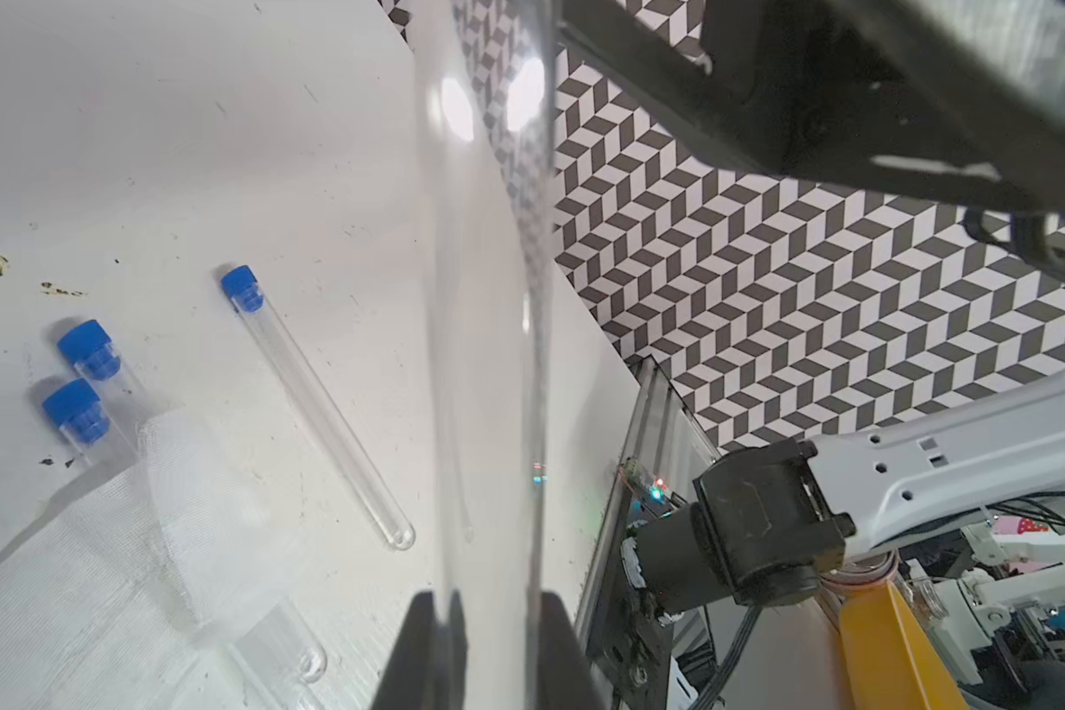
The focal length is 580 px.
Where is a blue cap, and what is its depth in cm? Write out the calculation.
Location: (72, 403)
Edges: (60, 388), (98, 439)
Size in pixels = sqrt((98 - 60)^2 + (439 - 388)^2) = 64 px
Actual size: about 2.3 cm
Distance = focal length * actual size / size in pixels = 580 * 2.3 / 64 = 20.8 cm
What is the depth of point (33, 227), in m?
0.24
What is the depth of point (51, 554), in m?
0.19
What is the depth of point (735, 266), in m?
0.67
